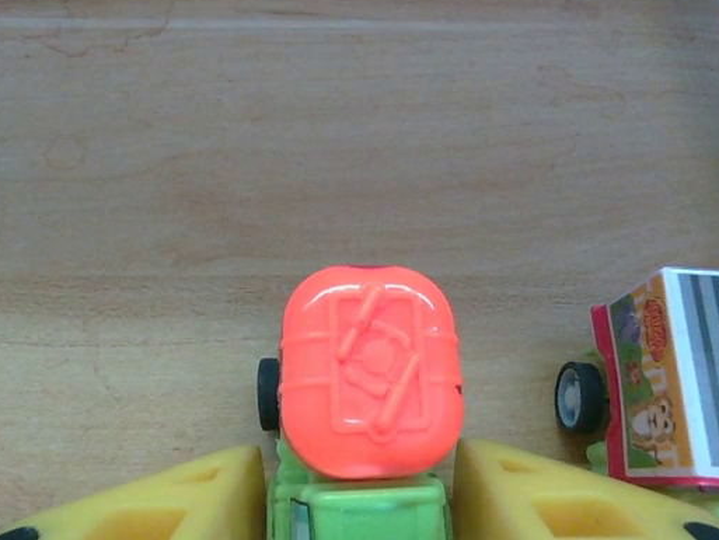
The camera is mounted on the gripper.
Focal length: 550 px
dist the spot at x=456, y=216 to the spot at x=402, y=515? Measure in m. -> About 0.068 meters.
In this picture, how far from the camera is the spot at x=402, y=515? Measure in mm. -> 70 millimeters from the camera.
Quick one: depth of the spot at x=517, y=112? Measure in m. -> Roughly 0.132 meters.
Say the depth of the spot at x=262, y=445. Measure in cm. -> It's roughly 10.1 centimeters from the lens.
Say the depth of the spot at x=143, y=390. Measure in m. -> Its depth is about 0.104 meters.
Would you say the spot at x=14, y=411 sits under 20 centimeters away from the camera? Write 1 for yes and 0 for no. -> 1
